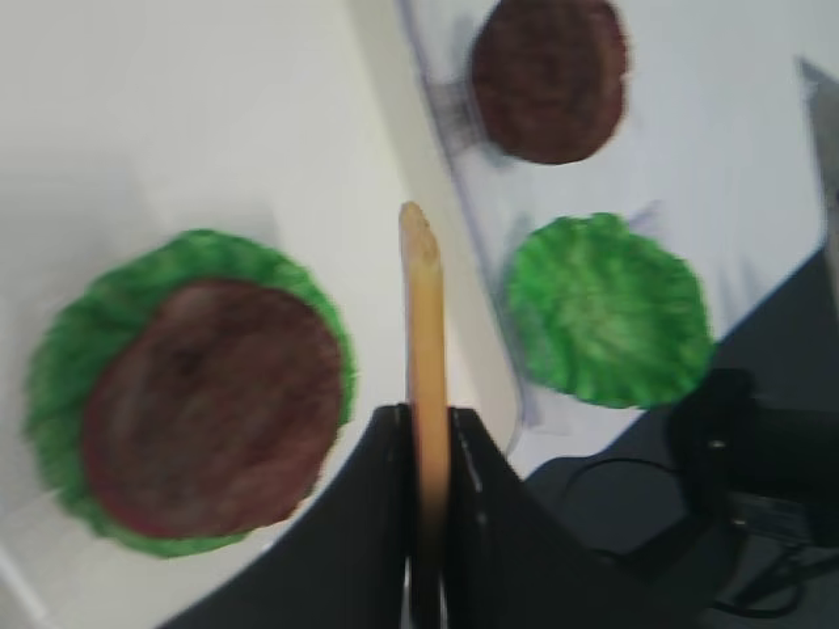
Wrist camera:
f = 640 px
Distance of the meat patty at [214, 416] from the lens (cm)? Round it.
Estimated at 22 centimeters.

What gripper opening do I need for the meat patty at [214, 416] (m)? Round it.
0.08 meters or so.

